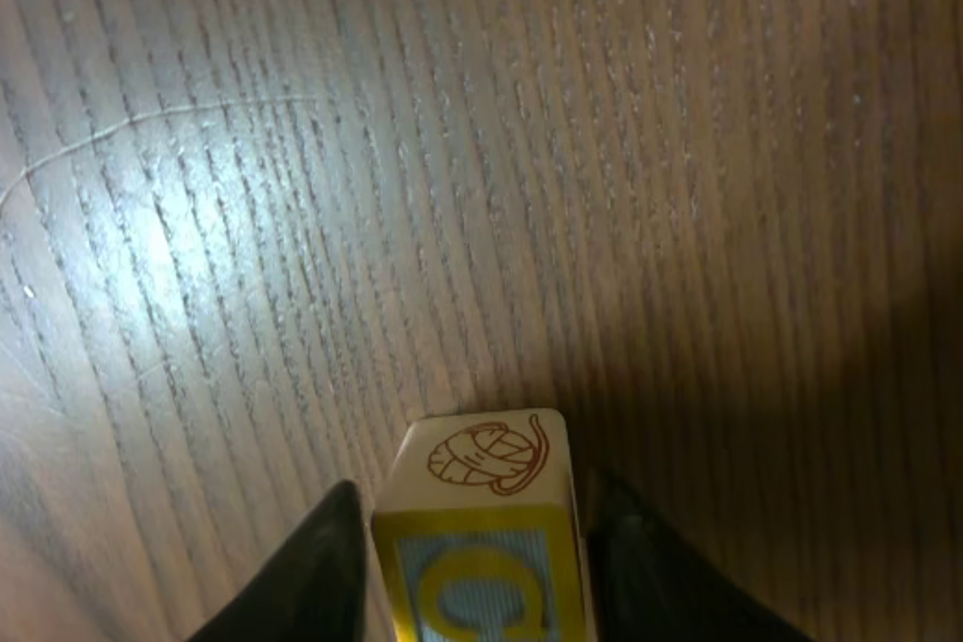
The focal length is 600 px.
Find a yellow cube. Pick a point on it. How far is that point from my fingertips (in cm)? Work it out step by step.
Where the fingertips would meet: at (456, 525), depth ~ 9.5 cm
Yellow cube: at (474, 514), depth ~ 8.2 cm
Ahead = object depth - fingertip depth = 8.2 - 9.5 = -1.3 cm
Right of the fingertips ~ 0.2 cm
Down from the fingertips ~ -0.6 cm
Straight-line distance = sqrt(ahead**2 + right**2 + down**2) = sqrt((-1.3)**2 + 0.2**2 + (-0.6)**2) = 1.4 cm
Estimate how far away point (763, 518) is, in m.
0.11
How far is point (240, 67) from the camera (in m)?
0.10
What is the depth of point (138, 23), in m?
0.10
